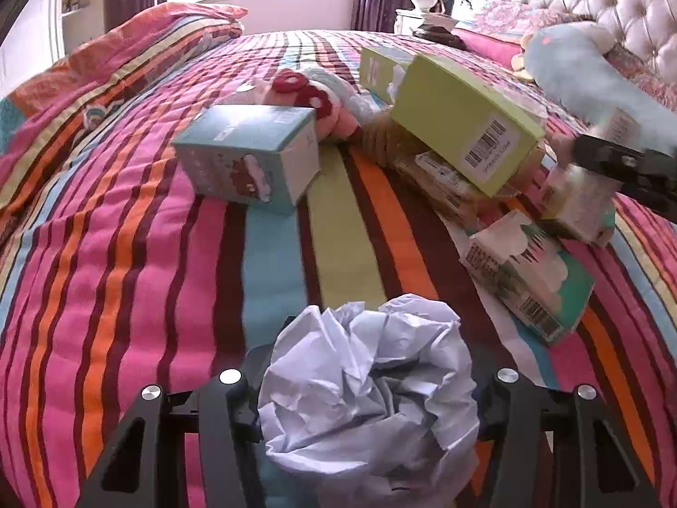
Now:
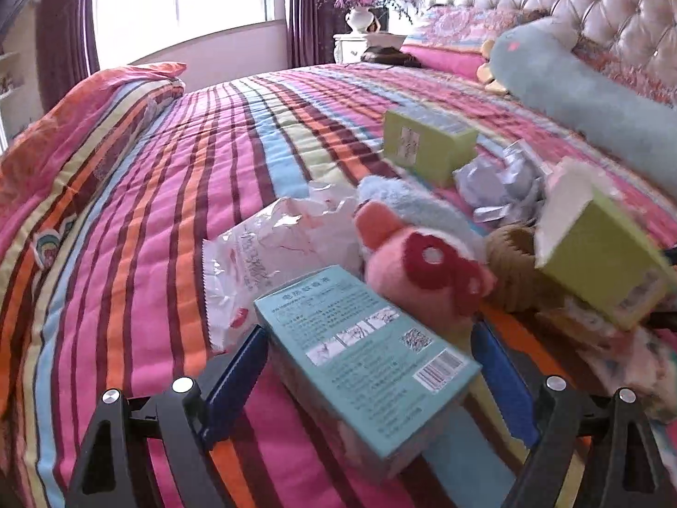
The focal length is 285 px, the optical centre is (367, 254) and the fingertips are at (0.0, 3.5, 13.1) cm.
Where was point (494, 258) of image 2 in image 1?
[374, 124]
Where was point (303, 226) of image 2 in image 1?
[254, 92]
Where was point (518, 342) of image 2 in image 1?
[370, 179]
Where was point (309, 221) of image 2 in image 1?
[259, 89]
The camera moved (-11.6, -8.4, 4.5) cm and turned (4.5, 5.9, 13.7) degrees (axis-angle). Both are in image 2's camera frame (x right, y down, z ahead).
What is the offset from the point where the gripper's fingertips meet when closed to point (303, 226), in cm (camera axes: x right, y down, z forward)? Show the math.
In image 1: (254, 92)
Lens distortion: too large to triangulate
Depth by eye ≈ 16.2 cm
Right of the camera ≈ -3.8 cm
Down from the camera ≈ -1.6 cm
Offset = (right, down, depth) - fingertips = (-3.8, -1.6, 16.2) - (0.0, 3.5, 13.1) = (-3.8, -5.1, 3.1) cm
Between the fingers? no
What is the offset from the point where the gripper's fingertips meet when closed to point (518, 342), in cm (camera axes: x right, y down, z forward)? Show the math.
In image 1: (370, 179)
Lens distortion: too large to triangulate
Depth by eye ≈ 14.7 cm
Right of the camera ≈ 9.0 cm
Down from the camera ≈ 5.2 cm
Offset = (right, down, depth) - fingertips = (9.0, 5.2, 14.7) - (0.0, 3.5, 13.1) = (9.0, 1.7, 1.6) cm
Between the fingers? no
